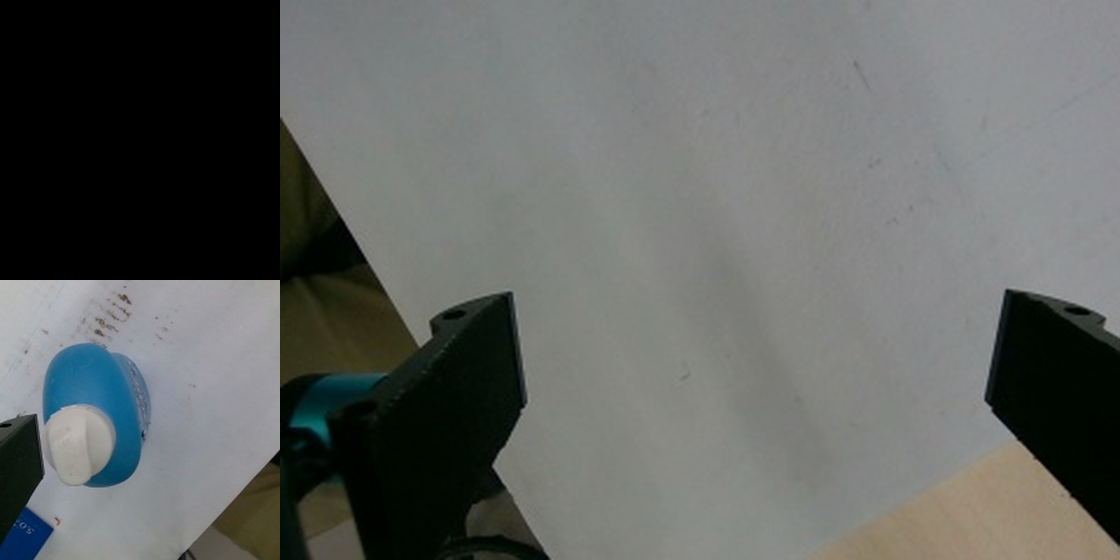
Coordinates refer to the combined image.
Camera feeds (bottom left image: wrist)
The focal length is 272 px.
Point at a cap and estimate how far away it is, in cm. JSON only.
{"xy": [79, 445], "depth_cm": 11.2}
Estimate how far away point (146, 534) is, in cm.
32.9
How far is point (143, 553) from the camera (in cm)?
33.4
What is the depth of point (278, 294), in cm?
27.8
